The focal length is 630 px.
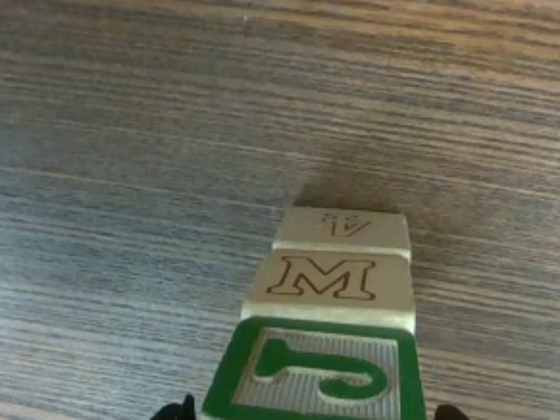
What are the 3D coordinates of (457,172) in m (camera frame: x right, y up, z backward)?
(0.045, 0.009, -0.156)

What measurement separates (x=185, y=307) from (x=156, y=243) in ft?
0.066

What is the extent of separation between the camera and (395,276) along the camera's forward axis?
0.117 meters

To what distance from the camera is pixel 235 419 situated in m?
0.078

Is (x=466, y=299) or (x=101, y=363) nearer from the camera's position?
(x=466, y=299)

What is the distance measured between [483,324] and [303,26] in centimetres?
9.1

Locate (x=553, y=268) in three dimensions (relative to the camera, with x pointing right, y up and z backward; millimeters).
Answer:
(71, -15, -159)

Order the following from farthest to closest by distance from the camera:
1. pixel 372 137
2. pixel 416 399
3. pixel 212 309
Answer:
pixel 212 309 > pixel 372 137 > pixel 416 399

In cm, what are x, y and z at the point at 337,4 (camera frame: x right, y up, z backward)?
(1.4, 4.9, -14.9)

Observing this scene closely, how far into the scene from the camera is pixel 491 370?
16.9 centimetres

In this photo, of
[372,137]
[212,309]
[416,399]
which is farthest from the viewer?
[212,309]

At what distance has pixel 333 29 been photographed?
0.495 feet

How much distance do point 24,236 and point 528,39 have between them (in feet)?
0.471

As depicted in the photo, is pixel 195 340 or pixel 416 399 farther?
pixel 195 340

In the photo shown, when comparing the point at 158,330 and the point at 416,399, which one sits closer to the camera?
the point at 416,399

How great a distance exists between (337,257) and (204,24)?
0.070 m

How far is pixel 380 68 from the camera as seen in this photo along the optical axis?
0.152m

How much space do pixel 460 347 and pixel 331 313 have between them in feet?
0.264

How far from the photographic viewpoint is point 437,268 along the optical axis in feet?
0.536

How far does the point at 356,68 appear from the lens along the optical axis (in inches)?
6.01

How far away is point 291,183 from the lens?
16.3 centimetres

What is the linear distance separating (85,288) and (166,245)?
2.8 cm

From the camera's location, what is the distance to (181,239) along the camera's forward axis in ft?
0.566
